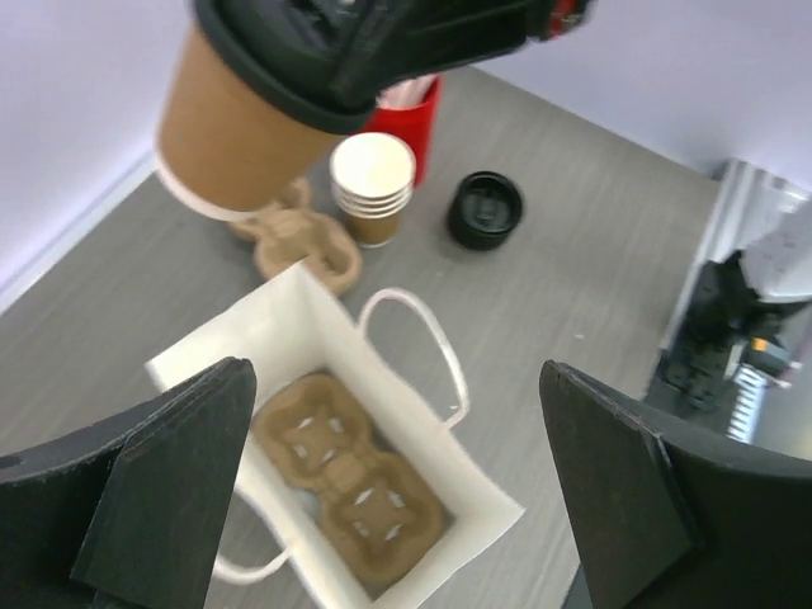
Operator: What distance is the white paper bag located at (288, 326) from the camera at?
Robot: 0.412 meters.
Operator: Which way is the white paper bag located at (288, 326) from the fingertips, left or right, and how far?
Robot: 0.093 meters to the left.
